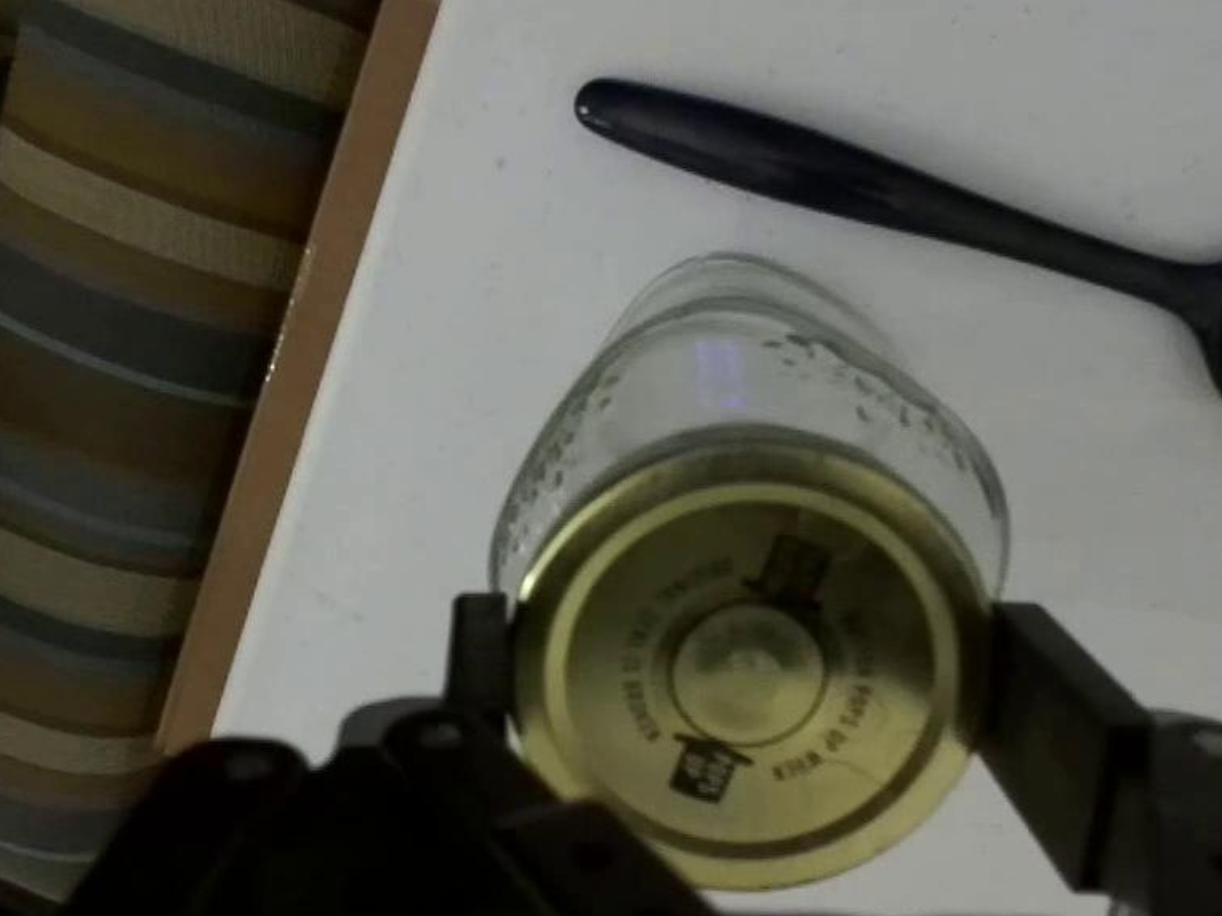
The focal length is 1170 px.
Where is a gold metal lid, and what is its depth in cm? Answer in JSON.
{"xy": [751, 636], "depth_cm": 16.0}
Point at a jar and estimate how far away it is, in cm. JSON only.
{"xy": [751, 540], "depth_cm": 15.8}
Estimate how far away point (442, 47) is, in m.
0.311
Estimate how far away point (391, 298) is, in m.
0.334
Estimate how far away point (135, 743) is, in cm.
46.5
